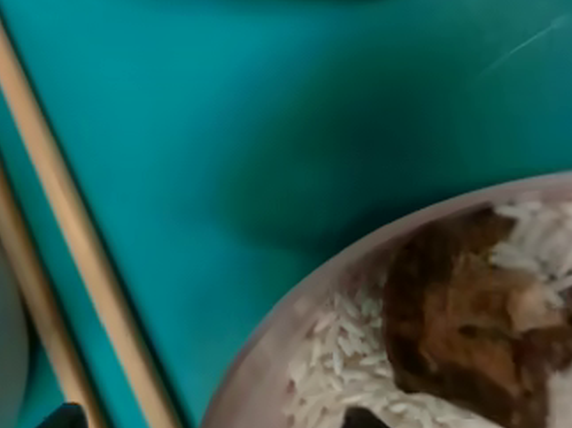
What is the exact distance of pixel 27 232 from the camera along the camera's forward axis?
0.139 meters

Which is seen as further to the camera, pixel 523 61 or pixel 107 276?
pixel 107 276

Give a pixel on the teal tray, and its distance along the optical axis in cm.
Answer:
(358, 69), 12.0 cm

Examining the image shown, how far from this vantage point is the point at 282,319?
4.75 inches

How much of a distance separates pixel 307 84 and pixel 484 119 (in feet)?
0.116

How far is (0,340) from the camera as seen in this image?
125mm

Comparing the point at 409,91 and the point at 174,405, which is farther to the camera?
the point at 174,405

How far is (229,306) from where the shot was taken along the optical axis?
0.135m

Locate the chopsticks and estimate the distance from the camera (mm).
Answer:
[55, 175], 132 mm

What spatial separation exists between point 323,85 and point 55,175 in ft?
0.216

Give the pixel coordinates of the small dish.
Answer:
(571, 181)

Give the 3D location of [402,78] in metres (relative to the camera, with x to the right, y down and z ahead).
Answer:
(0.023, -0.027, 0.119)

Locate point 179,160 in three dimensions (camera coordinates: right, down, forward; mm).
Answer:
(-24, -12, 129)

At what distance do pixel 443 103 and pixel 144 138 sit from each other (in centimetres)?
6.4

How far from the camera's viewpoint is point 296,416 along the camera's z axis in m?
0.120

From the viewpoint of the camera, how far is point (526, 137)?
11.8 centimetres

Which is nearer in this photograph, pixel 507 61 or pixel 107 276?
pixel 507 61

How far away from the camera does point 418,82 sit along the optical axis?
4.66 inches

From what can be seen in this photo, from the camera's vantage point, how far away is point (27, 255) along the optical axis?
138 mm

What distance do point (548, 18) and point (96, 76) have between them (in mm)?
93
